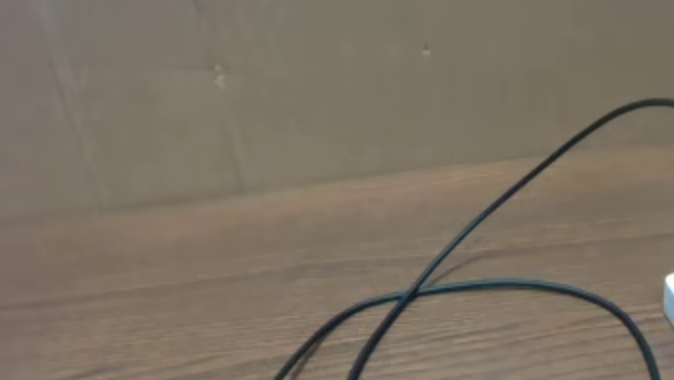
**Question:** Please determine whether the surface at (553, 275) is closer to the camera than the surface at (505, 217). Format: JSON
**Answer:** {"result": true}

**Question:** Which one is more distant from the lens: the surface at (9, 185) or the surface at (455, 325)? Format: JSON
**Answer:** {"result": "surface at (9, 185)"}

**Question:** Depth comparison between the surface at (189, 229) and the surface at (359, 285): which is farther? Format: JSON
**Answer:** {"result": "surface at (189, 229)"}

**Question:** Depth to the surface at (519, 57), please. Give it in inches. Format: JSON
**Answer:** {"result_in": 23.0}

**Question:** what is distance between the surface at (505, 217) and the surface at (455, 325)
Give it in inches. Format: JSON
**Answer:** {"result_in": 5.7}

